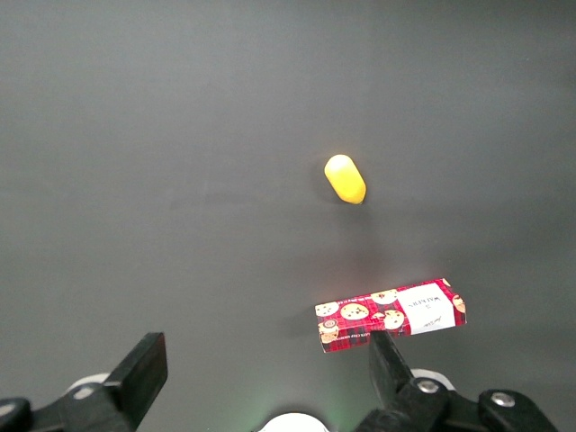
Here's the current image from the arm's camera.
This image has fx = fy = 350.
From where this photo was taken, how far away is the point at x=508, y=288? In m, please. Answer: 0.621m
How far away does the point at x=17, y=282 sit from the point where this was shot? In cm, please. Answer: 62.6cm
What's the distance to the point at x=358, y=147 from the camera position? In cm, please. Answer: 56.9cm
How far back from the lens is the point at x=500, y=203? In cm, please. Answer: 58.9cm
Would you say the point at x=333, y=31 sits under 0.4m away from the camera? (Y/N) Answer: N
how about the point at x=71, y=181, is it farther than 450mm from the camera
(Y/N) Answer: Y
